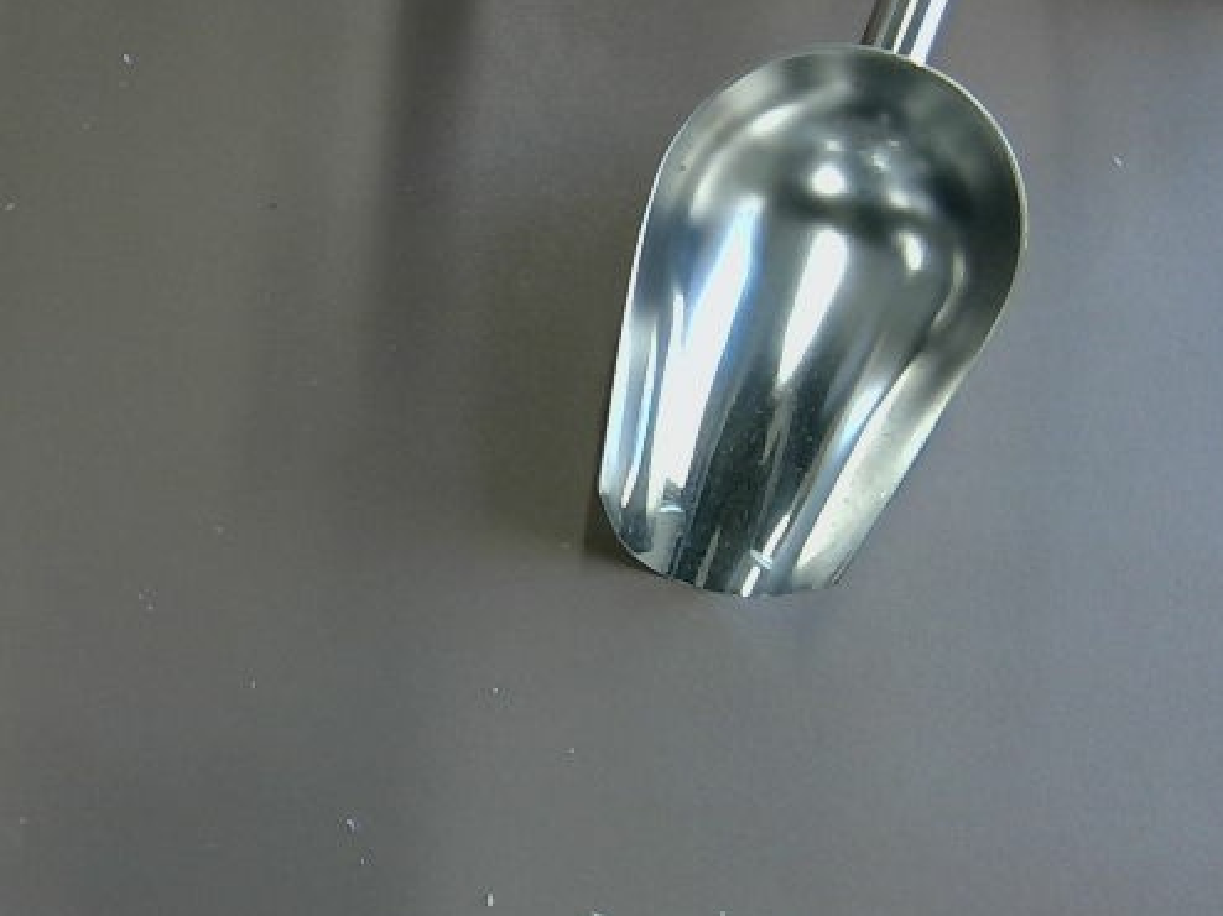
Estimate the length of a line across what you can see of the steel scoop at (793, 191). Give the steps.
Physical span: about 9.4 cm
Edge pixels: (668, 150), (1016, 266)
Apparent span = sqrt((1016 - 668)^2 + (266 - 150)^2) = 367 px
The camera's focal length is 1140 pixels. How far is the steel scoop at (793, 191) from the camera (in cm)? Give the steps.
Depth = focal length * physical span / apparent span = 1140 * 9.4 / 367 = 29.2 cm
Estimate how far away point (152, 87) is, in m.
0.34
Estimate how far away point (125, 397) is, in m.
0.33
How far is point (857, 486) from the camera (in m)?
0.31
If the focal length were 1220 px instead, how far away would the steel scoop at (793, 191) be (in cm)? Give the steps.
Depth = focal length * physical span / apparent span = 1220 * 9.4 / 367 = 31.2 cm
